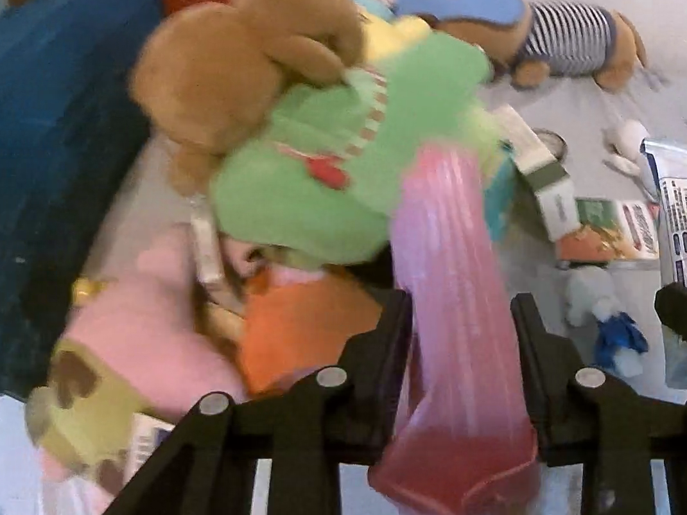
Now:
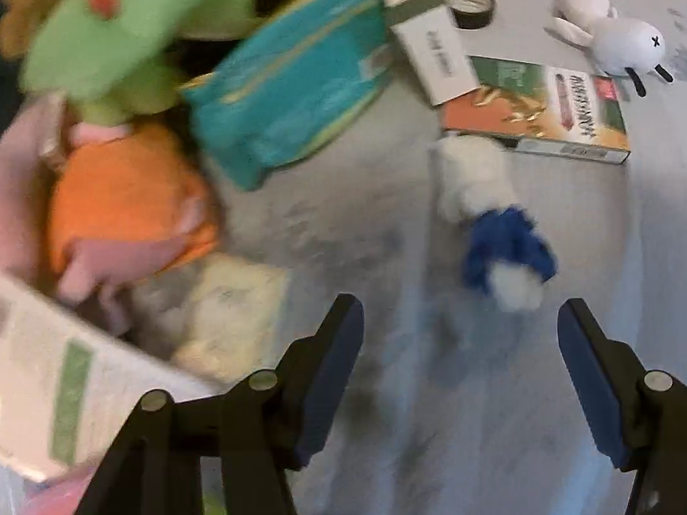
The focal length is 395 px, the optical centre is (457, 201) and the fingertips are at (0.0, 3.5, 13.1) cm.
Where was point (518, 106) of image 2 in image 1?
[604, 236]
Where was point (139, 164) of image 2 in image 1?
[343, 304]
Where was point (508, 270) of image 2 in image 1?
[627, 354]
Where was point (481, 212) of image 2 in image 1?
[606, 319]
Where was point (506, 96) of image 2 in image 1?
[594, 229]
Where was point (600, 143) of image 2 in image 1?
[659, 257]
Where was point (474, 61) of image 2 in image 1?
[577, 208]
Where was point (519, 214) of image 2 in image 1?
[626, 317]
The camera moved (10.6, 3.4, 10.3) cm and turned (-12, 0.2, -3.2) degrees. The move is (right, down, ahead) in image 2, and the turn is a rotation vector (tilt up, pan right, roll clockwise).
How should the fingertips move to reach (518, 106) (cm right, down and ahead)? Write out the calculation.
Match in image 1: (604, 236)
Lens distortion: too large to triangulate
Depth ≈ 28.8 cm
Right of the camera ≈ 4.5 cm
Down from the camera ≈ -7.1 cm
Offset = (right, down, depth) - fingertips = (4.5, -7.1, 28.8) - (0.0, 3.5, 13.1) = (4.5, -10.6, 15.7) cm
Between the fingers? no
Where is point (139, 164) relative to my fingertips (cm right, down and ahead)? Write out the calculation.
Match in image 1: (343, 304)
Lens distortion: too large to triangulate
Depth ≈ 17.8 cm
Right of the camera ≈ -19.0 cm
Down from the camera ≈ -2.2 cm
Offset = (right, down, depth) - fingertips = (-19.0, -2.2, 17.8) - (0.0, 3.5, 13.1) = (-19.0, -5.7, 4.7) cm
Between the fingers? no
